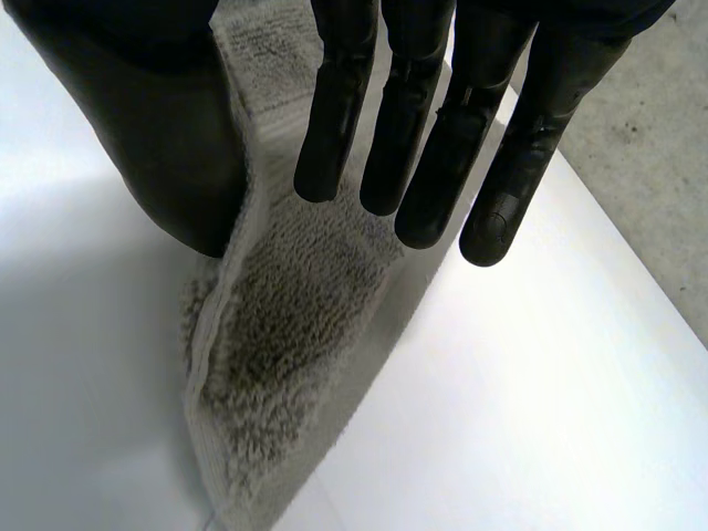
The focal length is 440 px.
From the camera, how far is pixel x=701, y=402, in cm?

42.0

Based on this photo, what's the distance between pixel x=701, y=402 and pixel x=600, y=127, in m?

0.326

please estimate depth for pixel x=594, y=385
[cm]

33.6

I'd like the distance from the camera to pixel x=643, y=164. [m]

0.515

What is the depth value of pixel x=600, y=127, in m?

0.536

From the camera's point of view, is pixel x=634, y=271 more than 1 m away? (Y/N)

N.

